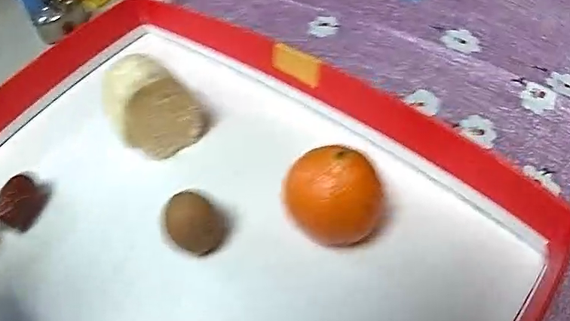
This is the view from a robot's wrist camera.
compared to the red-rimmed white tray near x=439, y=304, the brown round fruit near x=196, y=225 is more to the left in this shot.
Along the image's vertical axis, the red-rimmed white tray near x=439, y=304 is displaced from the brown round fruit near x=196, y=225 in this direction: down.
